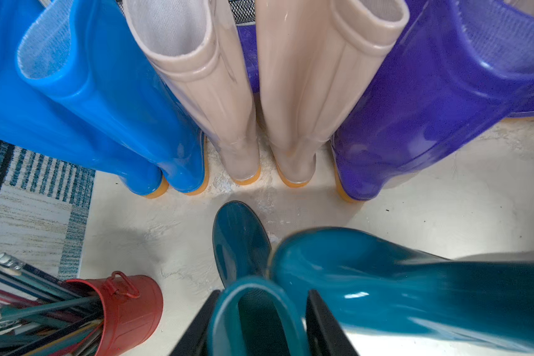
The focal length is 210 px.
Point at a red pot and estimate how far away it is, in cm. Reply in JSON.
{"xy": [132, 311], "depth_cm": 25.7}
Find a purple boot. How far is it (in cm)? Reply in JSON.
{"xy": [432, 97], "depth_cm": 13.8}
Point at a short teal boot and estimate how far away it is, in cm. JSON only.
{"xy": [241, 239], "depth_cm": 30.3}
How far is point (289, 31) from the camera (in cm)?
19.4
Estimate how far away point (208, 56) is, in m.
0.13
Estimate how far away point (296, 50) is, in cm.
20.0
